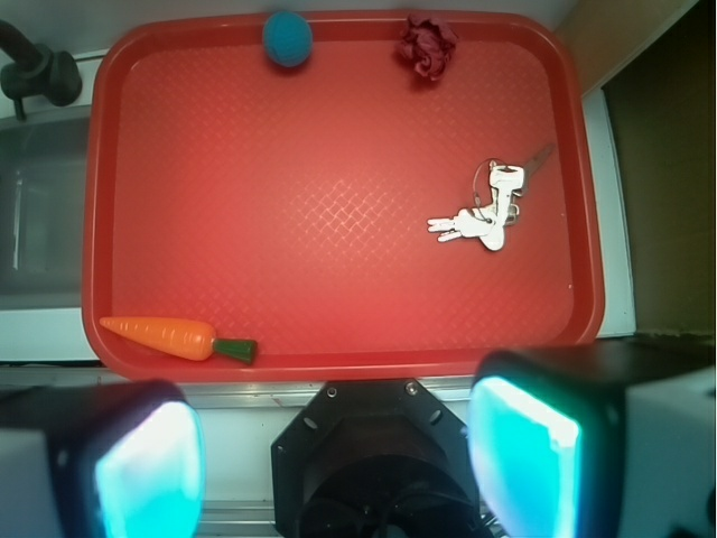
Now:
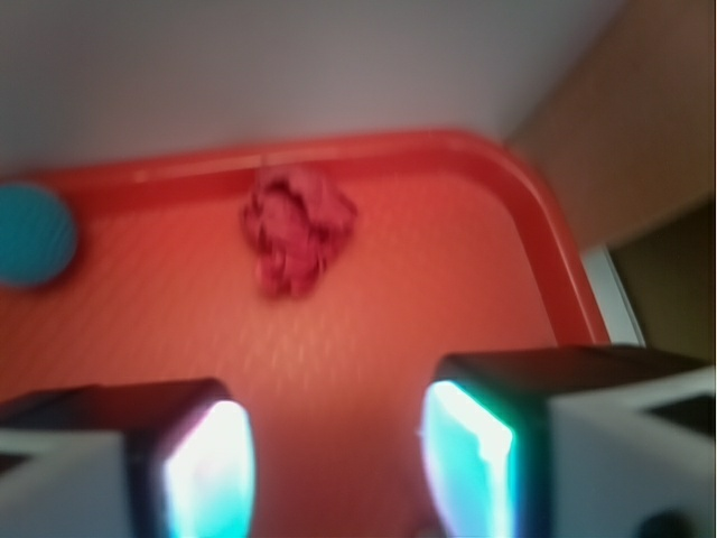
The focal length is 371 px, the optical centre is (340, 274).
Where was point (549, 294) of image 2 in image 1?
[558, 119]
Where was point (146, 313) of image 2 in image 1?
[339, 90]
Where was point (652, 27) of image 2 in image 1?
out of view
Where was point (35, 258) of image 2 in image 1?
[295, 50]
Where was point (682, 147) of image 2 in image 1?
[627, 29]
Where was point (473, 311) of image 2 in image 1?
[511, 120]
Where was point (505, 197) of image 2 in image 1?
[545, 62]
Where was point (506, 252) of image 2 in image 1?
[539, 93]
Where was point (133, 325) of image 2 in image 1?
[333, 95]
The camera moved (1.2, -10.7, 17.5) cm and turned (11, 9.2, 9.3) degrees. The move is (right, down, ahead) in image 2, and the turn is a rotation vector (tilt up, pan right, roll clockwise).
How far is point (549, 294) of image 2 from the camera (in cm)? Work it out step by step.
Match in image 1: (558, 119)
Lens distortion: too large to triangulate
Depth by eye: about 18.5 cm
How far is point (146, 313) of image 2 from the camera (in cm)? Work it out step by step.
Match in image 1: (339, 90)
Lens distortion: small
Without the rotation = (339, 90) rotated by (-11, -9.2, -9.3) degrees = (258, 176)
Parallax in y = 176 - 313 = -137 px
Pixels from centre = 176 - 274 = -98 px
Depth = (focal length * move down - pixels from centre * move ahead) / parallax = (371 * (-10.7) - (-98) * 17.5) / (-137) = (-3969.7 - (-1715)) / (-137) = -2254.7 / (-137) = 16.5 cm
